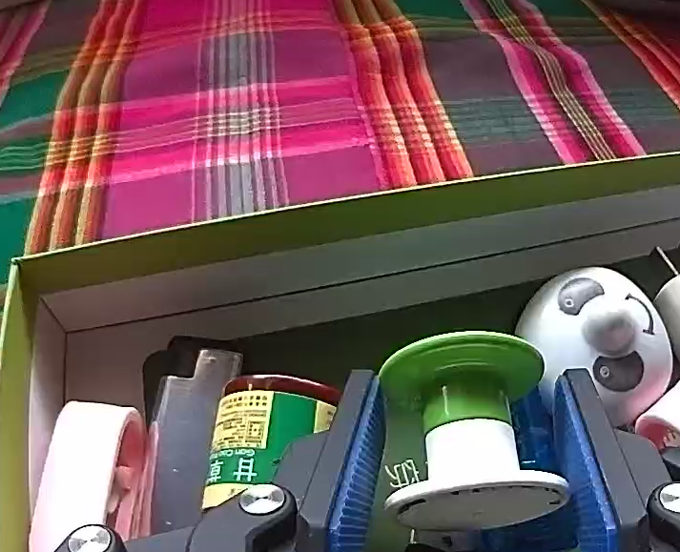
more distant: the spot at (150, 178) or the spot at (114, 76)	the spot at (114, 76)
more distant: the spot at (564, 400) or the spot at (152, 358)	the spot at (152, 358)
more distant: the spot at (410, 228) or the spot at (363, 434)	the spot at (410, 228)
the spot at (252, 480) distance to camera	110 millimetres
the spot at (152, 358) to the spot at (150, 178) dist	72 millimetres
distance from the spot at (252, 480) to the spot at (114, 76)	193 millimetres
